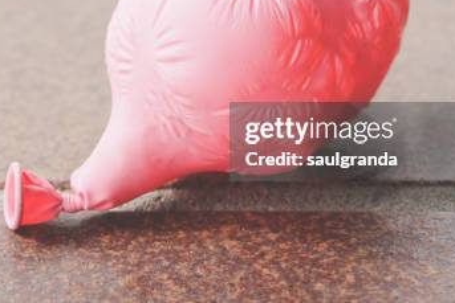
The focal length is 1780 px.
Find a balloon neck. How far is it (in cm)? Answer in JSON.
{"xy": [35, 199], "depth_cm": 46.4}
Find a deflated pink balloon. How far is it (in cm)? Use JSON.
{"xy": [231, 46], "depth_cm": 44.1}
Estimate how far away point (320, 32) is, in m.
0.446
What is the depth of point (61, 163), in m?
0.502
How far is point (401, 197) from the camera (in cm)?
48.5
